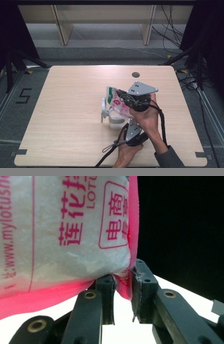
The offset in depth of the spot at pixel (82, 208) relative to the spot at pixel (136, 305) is -2 cm.
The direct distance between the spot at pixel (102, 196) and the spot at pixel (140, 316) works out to 6 cm.
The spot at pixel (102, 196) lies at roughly 6 cm from the camera.
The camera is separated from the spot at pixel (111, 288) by 8 cm.
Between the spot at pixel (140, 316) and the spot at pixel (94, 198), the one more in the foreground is the spot at pixel (94, 198).
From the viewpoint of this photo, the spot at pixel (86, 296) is 7 cm away.
